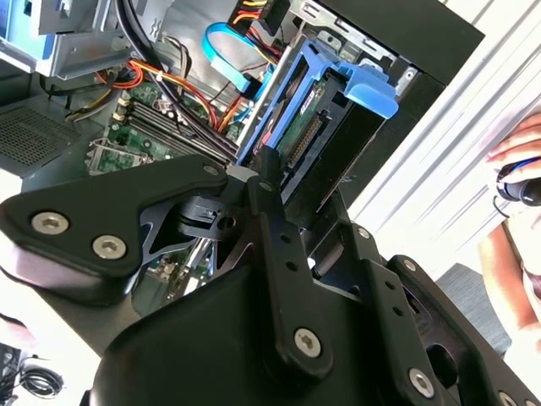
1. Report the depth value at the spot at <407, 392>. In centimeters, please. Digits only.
6.4
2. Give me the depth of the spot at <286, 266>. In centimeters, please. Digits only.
8.1
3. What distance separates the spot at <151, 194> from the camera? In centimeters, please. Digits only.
8.7
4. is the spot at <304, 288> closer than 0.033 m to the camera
nope
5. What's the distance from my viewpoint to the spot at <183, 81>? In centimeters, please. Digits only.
30.7
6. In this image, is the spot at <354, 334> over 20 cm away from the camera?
nope
